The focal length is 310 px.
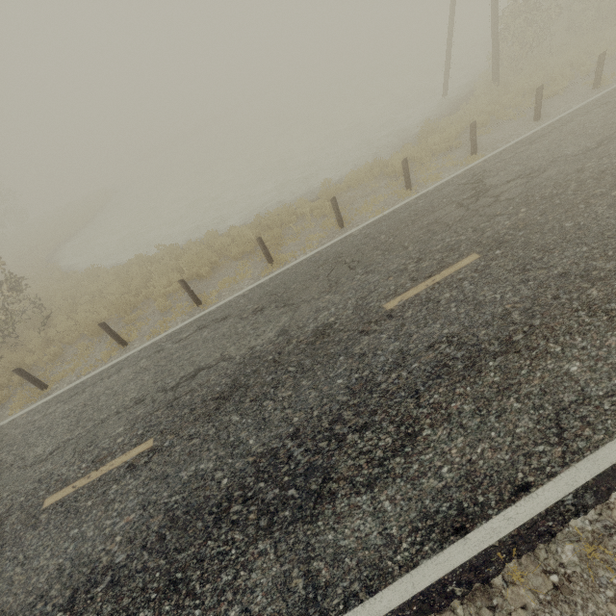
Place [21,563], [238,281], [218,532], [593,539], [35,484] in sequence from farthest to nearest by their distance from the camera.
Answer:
[238,281] > [35,484] > [21,563] > [218,532] > [593,539]

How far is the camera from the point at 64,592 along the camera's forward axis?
14.5 feet

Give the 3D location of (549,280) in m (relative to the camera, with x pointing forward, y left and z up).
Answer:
(5.29, -4.14, 0.47)

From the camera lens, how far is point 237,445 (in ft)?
16.8

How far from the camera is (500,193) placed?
767 cm

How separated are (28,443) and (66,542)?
3582 mm

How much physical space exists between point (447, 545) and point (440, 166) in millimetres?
10776

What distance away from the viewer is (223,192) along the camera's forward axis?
2011 cm

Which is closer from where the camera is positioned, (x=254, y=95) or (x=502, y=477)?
(x=502, y=477)

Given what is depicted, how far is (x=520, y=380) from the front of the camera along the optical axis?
431 centimetres

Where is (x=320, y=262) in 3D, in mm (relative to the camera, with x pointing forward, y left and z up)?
(8492, -332, 1261)

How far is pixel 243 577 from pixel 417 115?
20.2 meters

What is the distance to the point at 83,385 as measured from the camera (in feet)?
27.3

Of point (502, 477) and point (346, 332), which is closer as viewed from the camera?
point (502, 477)

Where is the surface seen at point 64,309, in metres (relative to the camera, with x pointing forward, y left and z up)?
(12.42, 9.84, -0.06)

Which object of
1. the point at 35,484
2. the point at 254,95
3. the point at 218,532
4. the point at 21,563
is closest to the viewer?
the point at 218,532

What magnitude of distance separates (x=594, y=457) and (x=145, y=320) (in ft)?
35.8

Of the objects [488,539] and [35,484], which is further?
[35,484]

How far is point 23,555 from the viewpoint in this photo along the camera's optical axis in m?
5.06

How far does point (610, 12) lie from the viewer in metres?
14.7

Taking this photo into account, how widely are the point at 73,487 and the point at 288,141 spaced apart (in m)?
25.3
